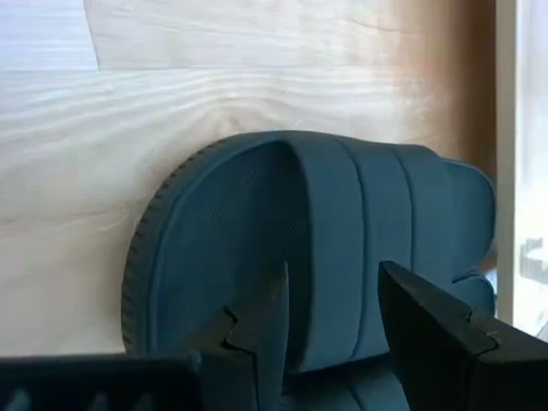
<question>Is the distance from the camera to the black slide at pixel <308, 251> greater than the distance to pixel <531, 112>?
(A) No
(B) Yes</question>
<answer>A</answer>
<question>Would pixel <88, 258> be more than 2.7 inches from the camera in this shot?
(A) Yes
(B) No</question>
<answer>A</answer>
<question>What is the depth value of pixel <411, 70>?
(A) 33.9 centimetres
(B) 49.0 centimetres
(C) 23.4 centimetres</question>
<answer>C</answer>
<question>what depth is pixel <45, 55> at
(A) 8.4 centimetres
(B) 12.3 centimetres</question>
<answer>B</answer>
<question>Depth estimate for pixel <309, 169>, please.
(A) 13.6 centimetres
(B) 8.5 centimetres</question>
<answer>A</answer>
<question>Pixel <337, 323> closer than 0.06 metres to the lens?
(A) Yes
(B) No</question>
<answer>B</answer>
